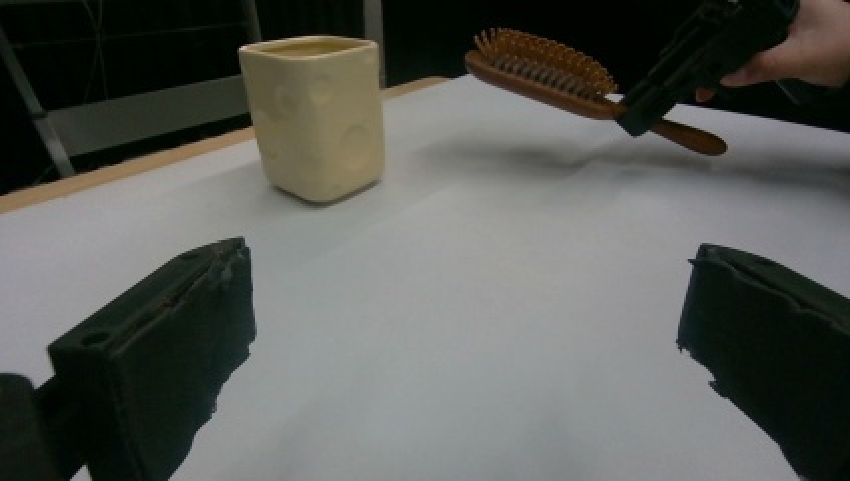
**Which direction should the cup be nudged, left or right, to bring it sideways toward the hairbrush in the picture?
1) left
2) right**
2)

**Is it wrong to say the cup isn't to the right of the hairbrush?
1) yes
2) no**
2)

